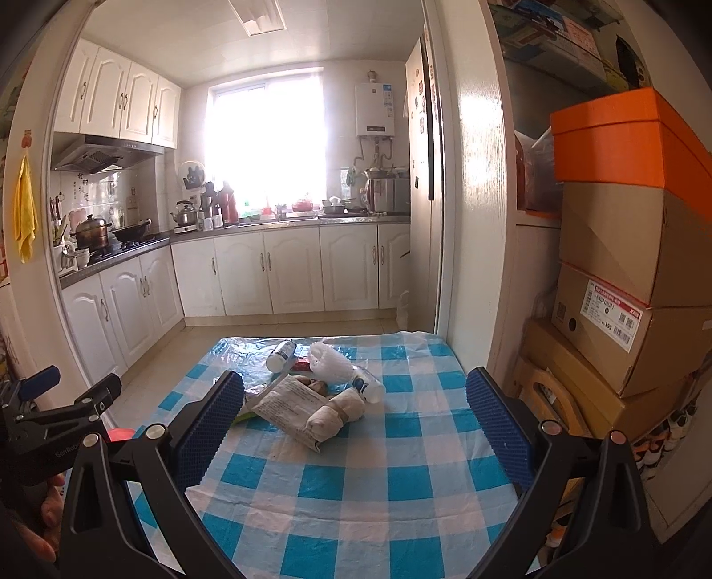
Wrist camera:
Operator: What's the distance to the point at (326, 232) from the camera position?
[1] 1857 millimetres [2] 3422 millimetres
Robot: [1]
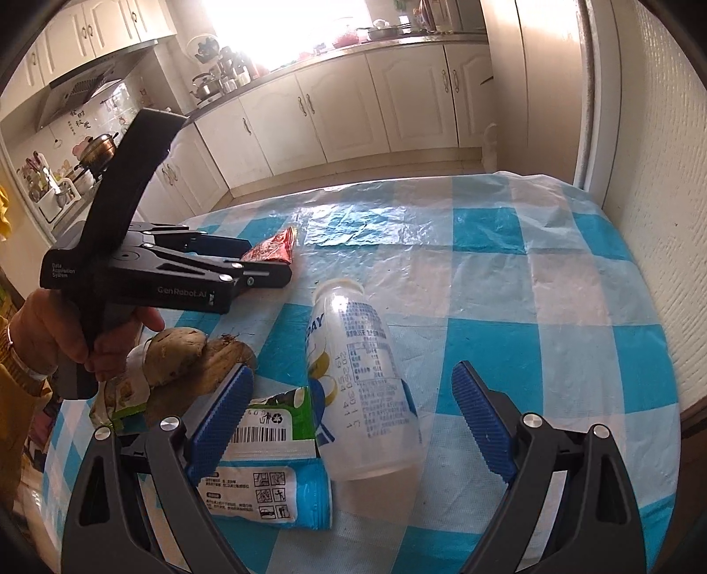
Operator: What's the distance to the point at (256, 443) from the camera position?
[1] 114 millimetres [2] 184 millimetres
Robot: [1]
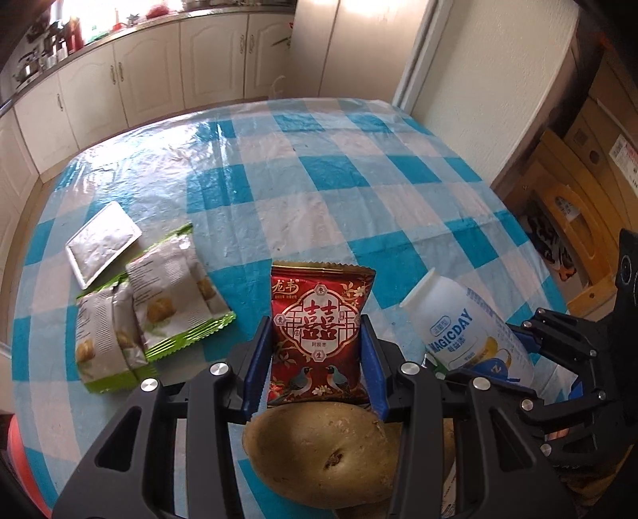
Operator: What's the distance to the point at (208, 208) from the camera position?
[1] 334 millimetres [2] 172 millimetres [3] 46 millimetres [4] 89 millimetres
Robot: [2]
